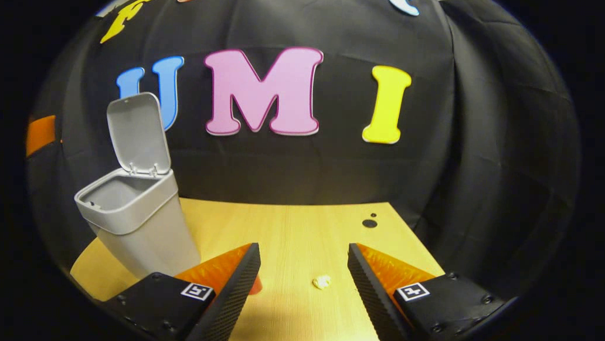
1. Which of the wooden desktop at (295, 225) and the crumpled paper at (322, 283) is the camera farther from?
Looks like the wooden desktop.
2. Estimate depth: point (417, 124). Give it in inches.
24.2 in, roughly.
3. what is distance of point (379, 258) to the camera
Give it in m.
Looks like 0.111 m.
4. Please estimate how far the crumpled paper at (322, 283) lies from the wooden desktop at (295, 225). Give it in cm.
roughly 27.0 cm
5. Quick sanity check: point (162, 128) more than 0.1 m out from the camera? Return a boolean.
True
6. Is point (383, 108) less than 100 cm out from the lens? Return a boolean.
True
